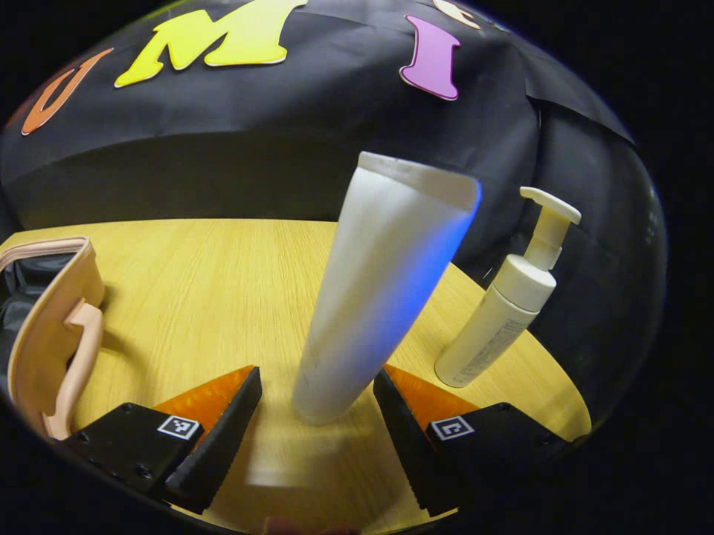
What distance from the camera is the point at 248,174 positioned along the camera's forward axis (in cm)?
31.1

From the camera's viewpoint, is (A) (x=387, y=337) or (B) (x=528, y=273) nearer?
(A) (x=387, y=337)

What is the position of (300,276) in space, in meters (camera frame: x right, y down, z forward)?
(-0.067, 0.013, 0.277)

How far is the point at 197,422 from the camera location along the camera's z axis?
5.6 cm

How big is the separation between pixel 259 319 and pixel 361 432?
0.470ft

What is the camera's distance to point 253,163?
30.3 centimetres

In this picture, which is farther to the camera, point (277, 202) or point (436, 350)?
point (277, 202)

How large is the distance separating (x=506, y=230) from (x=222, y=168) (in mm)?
668

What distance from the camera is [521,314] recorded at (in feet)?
0.40

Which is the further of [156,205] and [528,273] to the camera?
[156,205]

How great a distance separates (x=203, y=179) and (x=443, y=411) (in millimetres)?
413

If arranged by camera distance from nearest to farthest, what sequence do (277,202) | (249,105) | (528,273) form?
(528,273) < (249,105) < (277,202)

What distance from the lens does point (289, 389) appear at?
0.14 m

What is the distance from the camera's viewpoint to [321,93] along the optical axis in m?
0.26

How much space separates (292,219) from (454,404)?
1.285 feet

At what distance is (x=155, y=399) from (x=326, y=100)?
1.462ft

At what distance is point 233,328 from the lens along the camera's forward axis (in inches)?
7.14

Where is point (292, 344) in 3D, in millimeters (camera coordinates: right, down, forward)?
(-54, 75, 187)

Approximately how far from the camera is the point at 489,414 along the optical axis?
68 millimetres

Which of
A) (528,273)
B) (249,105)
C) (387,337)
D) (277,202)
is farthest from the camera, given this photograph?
(277,202)

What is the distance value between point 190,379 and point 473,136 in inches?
23.32

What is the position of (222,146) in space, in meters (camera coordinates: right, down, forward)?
(-0.191, -0.207, 0.264)

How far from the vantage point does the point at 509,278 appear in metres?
0.13
